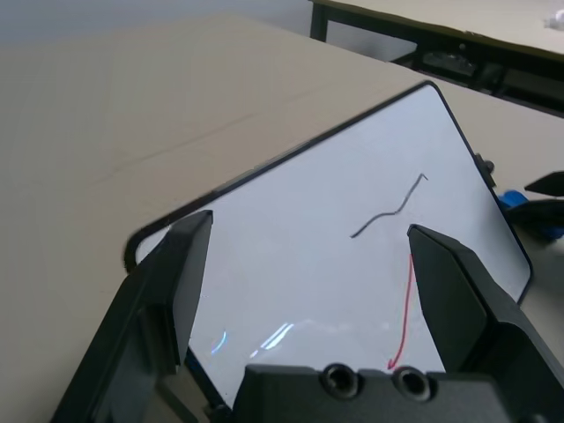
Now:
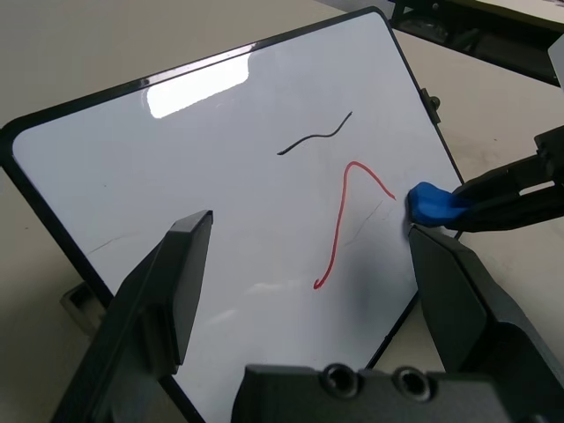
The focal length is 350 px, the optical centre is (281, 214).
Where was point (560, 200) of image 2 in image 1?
out of view
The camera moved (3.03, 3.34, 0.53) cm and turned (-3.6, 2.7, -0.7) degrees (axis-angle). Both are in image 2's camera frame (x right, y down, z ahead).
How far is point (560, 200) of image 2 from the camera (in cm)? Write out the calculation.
Same point in image 1: out of view, so can't triangulate
Depth by eye ≈ 21.5 cm
